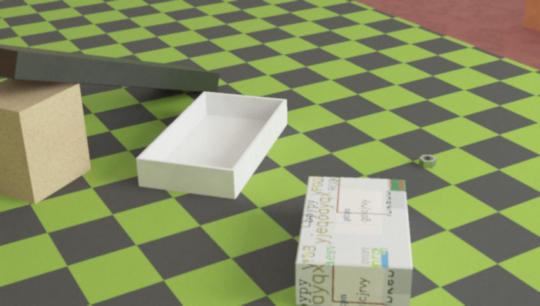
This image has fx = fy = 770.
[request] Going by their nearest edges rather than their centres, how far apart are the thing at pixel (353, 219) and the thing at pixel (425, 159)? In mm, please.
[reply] approx. 66 mm
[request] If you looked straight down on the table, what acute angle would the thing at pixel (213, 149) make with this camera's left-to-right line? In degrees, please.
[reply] approx. 73°
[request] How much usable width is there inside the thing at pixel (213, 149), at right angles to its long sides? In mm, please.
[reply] approx. 61 mm
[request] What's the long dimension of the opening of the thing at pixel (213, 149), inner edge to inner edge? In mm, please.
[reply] approx. 112 mm
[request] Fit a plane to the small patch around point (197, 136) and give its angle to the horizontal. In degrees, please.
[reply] approx. 0°
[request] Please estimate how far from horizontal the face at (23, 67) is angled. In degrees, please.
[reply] approx. 90°
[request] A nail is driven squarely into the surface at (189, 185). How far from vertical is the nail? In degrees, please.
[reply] approx. 90°
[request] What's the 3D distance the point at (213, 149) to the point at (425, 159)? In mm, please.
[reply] approx. 143 mm
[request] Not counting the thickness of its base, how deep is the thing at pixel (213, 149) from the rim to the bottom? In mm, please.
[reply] approx. 18 mm
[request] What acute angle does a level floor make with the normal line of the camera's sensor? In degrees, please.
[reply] approx. 26°
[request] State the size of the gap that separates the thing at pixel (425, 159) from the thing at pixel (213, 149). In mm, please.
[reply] approx. 101 mm
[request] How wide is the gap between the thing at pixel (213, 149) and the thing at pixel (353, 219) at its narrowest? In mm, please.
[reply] approx. 48 mm
